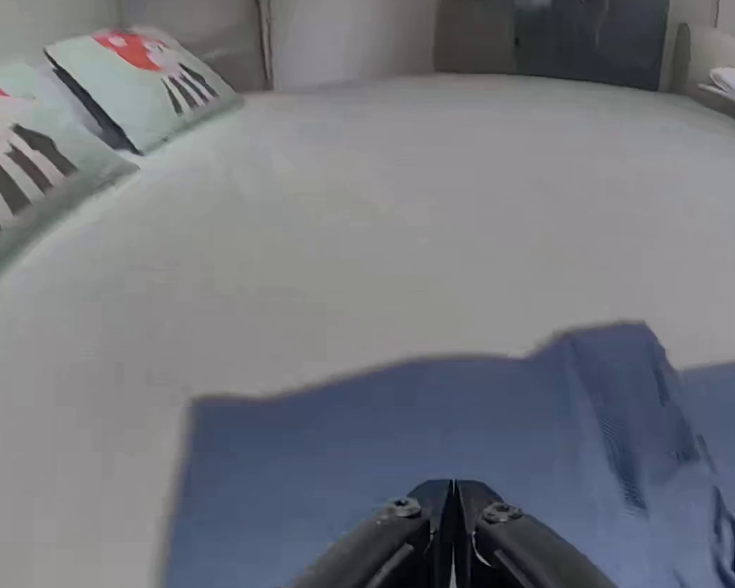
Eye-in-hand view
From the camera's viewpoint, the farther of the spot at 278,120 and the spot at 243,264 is the spot at 278,120.
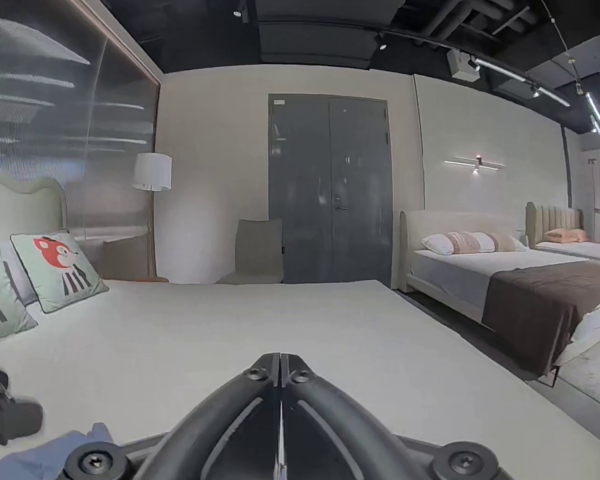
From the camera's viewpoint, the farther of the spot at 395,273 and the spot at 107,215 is the spot at 395,273.
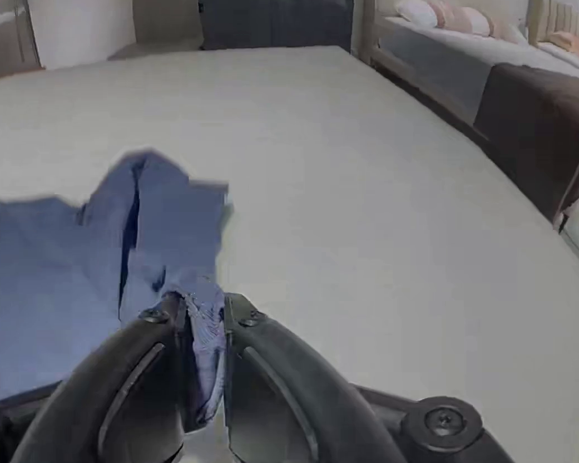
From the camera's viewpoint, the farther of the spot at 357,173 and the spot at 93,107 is the spot at 93,107.
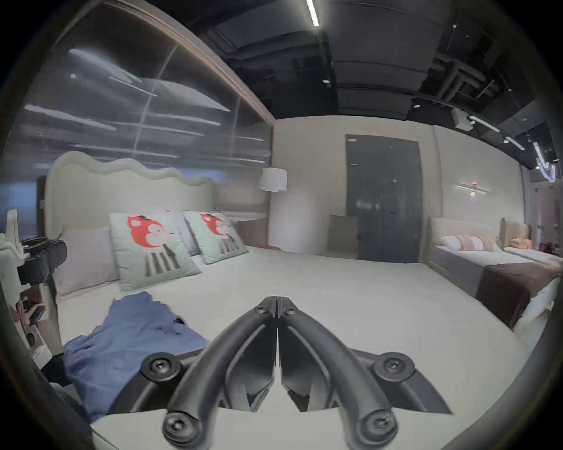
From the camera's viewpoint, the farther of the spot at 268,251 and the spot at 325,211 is the spot at 325,211.
